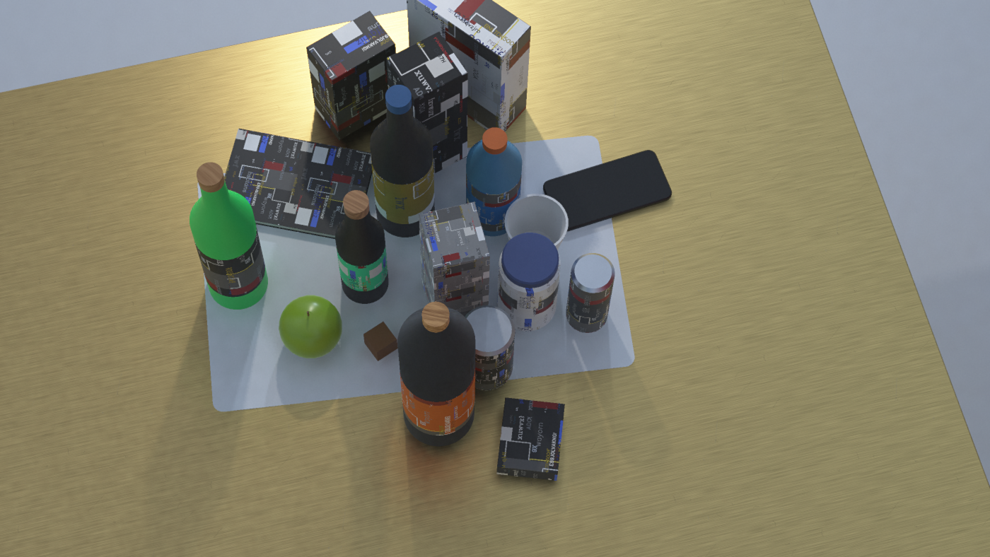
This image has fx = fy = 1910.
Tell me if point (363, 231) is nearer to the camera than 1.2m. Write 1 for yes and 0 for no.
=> 0
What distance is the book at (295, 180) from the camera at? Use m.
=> Roughly 2.48m.
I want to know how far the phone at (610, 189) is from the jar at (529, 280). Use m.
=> They're about 0.26m apart.
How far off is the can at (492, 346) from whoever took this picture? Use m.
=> About 2.27m.
